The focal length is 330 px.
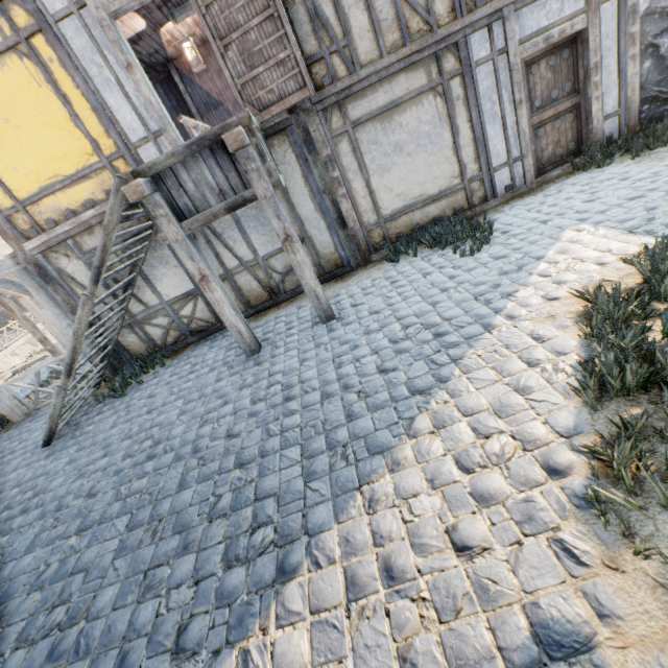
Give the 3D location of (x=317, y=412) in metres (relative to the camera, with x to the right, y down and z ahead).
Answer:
(-0.18, 0.87, 3.70)

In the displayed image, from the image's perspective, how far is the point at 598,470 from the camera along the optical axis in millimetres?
2111

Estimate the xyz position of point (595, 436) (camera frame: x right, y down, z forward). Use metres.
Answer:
(1.79, 0.70, 2.29)

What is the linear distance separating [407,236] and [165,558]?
252 inches

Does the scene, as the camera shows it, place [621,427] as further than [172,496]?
No

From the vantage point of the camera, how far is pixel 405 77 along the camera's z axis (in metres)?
5.69

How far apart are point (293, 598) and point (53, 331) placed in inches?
444

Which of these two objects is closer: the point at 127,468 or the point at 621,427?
the point at 621,427

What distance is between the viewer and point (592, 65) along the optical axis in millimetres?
5855

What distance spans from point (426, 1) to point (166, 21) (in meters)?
5.77

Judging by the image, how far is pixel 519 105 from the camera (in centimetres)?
601

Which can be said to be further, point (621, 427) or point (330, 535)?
point (330, 535)

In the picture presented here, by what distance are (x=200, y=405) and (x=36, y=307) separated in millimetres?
8206

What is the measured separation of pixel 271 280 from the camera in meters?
6.95

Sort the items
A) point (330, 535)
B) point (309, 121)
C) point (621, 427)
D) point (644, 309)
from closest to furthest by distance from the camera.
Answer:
1. point (621, 427)
2. point (330, 535)
3. point (644, 309)
4. point (309, 121)

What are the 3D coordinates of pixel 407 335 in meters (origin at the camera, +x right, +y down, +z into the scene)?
(0.93, 0.02, 4.23)

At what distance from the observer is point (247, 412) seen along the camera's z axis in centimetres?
427

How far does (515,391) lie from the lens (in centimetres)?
286

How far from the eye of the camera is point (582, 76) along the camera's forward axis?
19.9 feet

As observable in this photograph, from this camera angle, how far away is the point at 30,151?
18.3 ft

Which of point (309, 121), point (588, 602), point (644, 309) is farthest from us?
point (309, 121)

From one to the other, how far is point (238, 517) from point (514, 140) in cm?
757

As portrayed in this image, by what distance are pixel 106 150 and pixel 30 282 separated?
10.3 feet
